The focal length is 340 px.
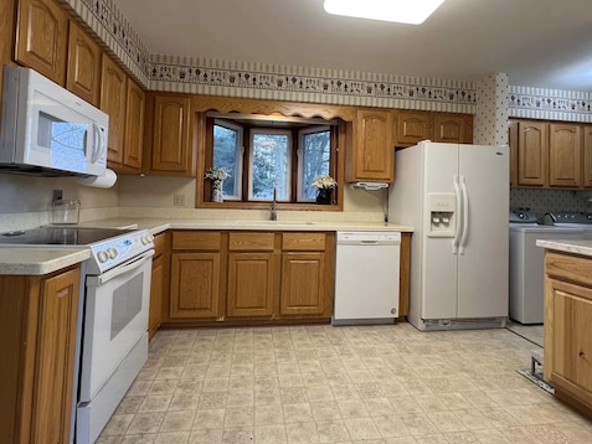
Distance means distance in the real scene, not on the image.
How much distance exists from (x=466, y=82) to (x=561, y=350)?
2716mm

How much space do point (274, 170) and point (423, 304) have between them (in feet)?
6.43

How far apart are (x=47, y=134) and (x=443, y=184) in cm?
284

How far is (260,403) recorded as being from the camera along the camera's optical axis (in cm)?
196

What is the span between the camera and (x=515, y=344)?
9.31 feet

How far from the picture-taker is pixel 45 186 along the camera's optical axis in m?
2.25

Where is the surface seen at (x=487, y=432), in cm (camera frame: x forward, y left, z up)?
(175, -93, -101)

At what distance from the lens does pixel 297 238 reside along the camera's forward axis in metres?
3.07

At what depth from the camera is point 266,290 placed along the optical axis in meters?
3.07

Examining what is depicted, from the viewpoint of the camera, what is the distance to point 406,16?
1.94m

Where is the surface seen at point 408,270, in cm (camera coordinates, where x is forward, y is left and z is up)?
(325, -106, -44)

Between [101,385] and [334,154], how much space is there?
110 inches

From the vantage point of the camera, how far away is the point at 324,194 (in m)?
3.66

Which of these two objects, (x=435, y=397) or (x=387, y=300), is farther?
(x=387, y=300)

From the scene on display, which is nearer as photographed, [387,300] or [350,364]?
[350,364]

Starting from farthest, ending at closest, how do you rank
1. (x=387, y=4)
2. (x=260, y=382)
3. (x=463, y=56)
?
(x=463, y=56)
(x=260, y=382)
(x=387, y=4)

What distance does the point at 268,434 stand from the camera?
1720mm

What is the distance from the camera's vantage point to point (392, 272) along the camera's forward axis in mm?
3173

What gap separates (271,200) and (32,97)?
2.43m

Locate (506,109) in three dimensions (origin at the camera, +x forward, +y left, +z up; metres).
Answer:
(3.24, -2.06, 1.10)

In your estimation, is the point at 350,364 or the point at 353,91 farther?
the point at 353,91

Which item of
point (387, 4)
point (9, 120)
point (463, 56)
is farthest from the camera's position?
point (463, 56)

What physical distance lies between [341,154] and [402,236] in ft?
3.46
